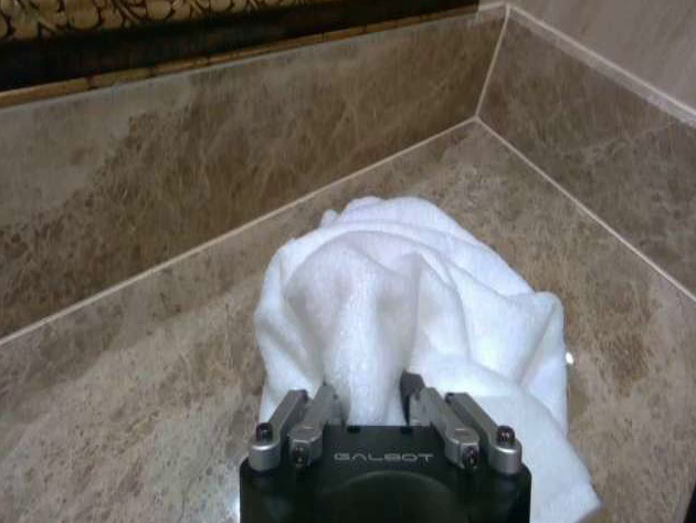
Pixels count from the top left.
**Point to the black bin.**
Not in frame.

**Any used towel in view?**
Yes.

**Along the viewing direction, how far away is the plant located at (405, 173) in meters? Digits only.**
Not found.

